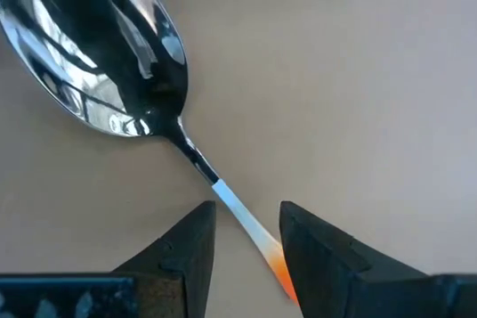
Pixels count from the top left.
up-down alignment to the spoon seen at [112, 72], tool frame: up: 5.1 centimetres
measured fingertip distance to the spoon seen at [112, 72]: 7.0 centimetres
